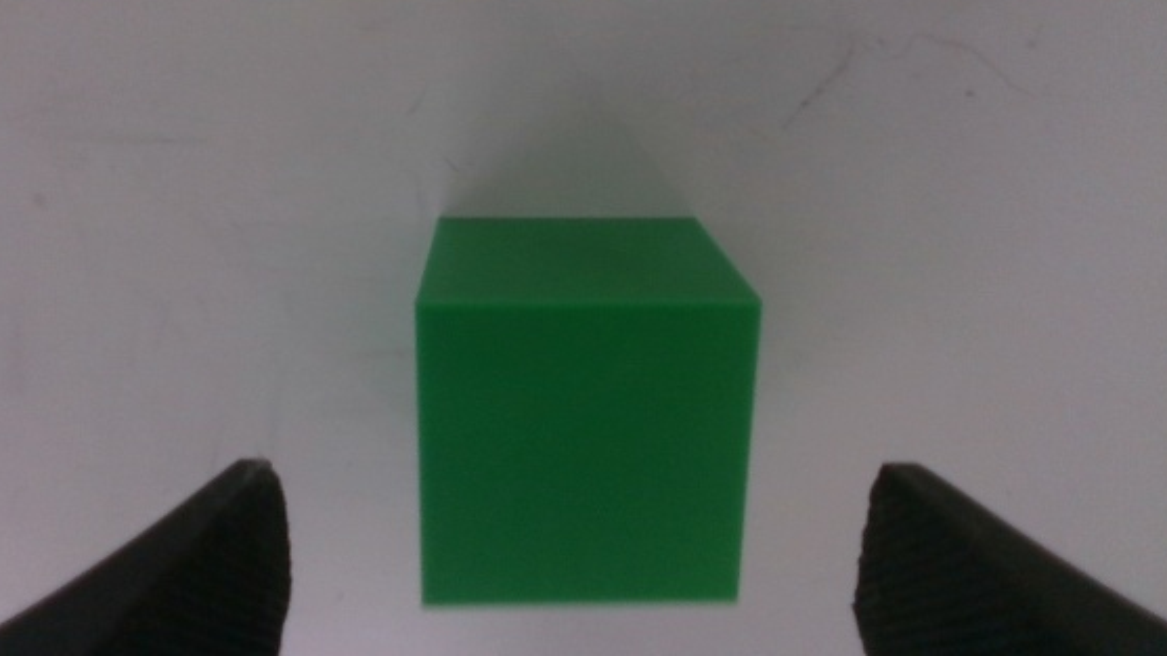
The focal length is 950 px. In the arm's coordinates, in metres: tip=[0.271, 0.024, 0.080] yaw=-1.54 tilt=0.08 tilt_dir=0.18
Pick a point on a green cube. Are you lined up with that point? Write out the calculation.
Green cube: pixel (585, 405)
Where the gripper would land: (573, 456)
Error right in the picture ≈ 0.001 m
Error up in the picture ≈ 0.008 m
Picture right, in the arm's axes = (cos(yaw), sin(yaw)) = (cos(-1.54), sin(-1.54)) = (0.031, -1.000)
Picture up, in the arm's axes = (-sin(yaw), cos(yaw)) = (1.000, 0.031)
Move = error right · picture right + error up · picture up = 0.001 · (0.031, -1.000) + 0.008 · (1.000, 0.031) = (0.008, -0.001) m
New position = tip + move = (0.271, 0.024) + (0.008, -0.001) = (0.279, 0.023) m
Length of the move = √(0.008² + (-0.001)²) = 0.008 m
Lined up (within 0.02 m)? 0.008 < 0.02, so yes
